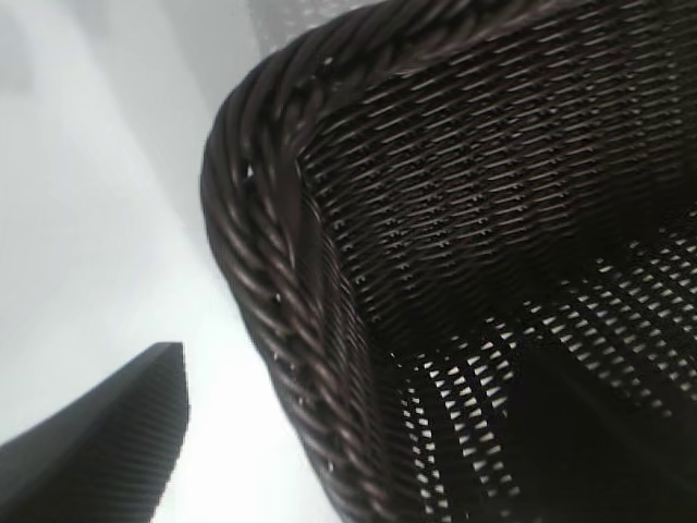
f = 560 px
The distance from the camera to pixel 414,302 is 28.6 centimetres.
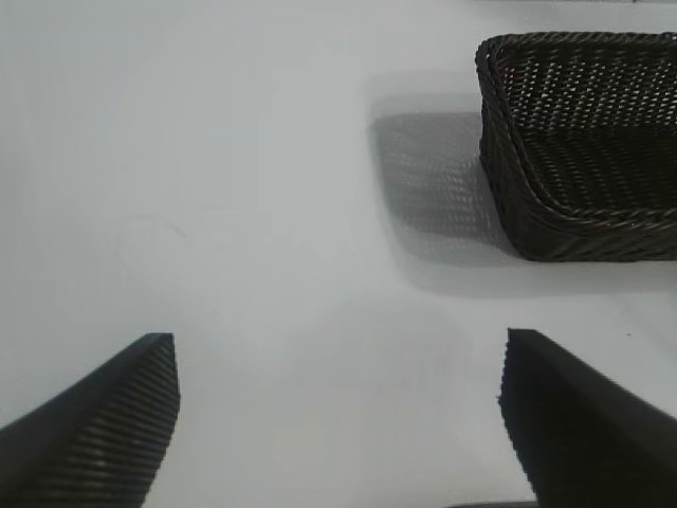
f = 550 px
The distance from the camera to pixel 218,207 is 45.0 centimetres.
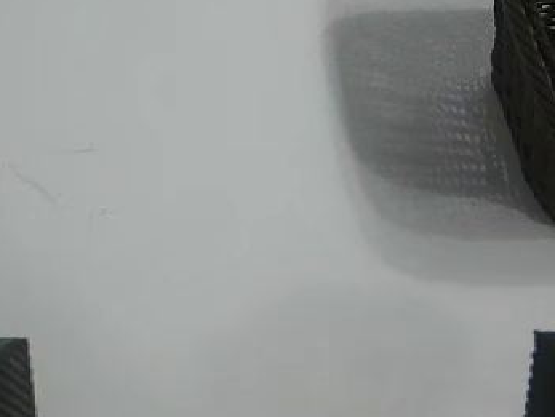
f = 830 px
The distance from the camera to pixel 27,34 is 50.6 centimetres.
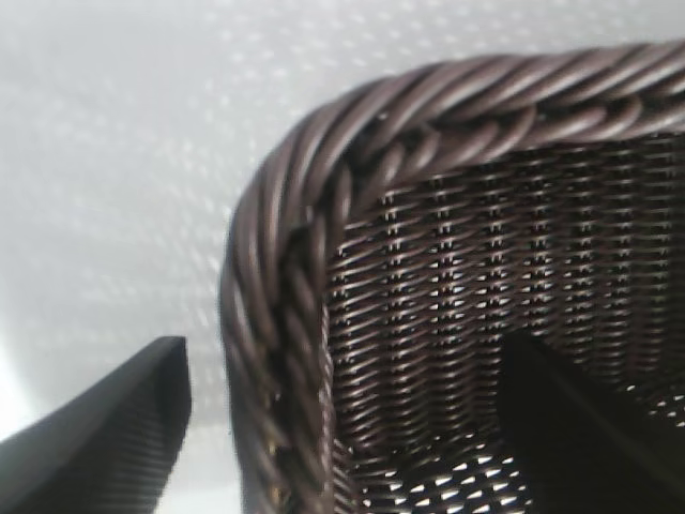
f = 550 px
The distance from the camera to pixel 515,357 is 11.3 centimetres.
